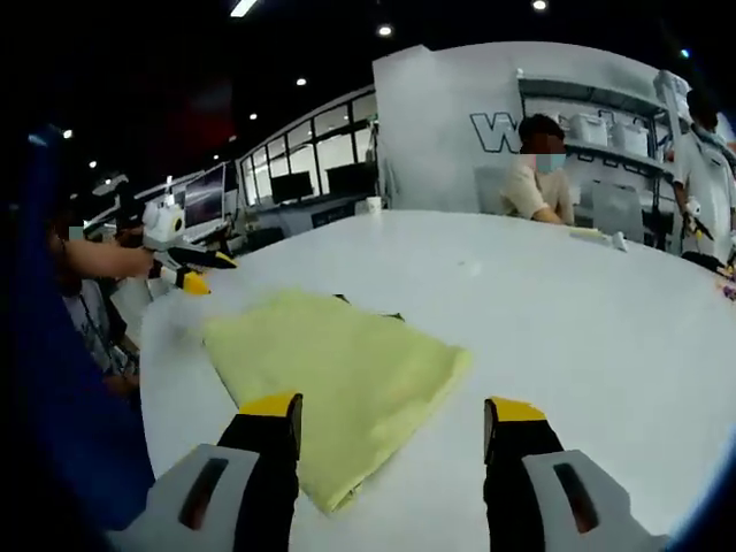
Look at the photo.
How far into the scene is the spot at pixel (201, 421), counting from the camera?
approx. 0.177 m
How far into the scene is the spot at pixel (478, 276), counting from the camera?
approx. 0.424 m
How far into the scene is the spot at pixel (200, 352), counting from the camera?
approx. 0.289 m
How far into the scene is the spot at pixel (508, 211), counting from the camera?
approx. 1.086 m
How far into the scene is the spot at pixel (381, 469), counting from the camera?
approx. 0.146 m
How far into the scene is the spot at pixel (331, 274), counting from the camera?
approx. 0.505 m
